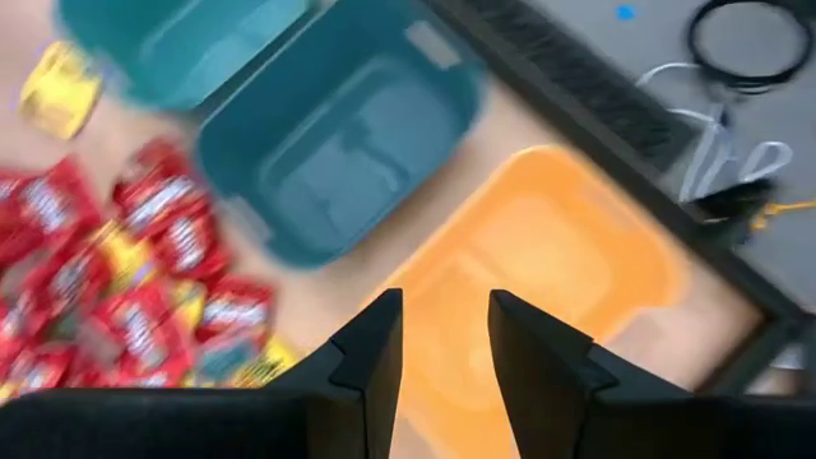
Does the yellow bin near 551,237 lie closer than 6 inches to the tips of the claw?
No.

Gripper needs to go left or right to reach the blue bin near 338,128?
Left, that's it.

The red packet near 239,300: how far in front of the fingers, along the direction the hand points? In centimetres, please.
Approx. 21.9 centimetres.

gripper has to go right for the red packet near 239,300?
No.

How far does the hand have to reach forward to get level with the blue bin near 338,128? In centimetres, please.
Still 29.2 centimetres.

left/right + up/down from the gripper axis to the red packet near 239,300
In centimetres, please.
The alignment correction needed for the red packet near 239,300 in the tool frame is 16.0 centimetres left and 12.4 centimetres down.

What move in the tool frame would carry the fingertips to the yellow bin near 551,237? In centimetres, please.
Move 10.8 centimetres right, 7.1 centimetres down and 23.2 centimetres forward.

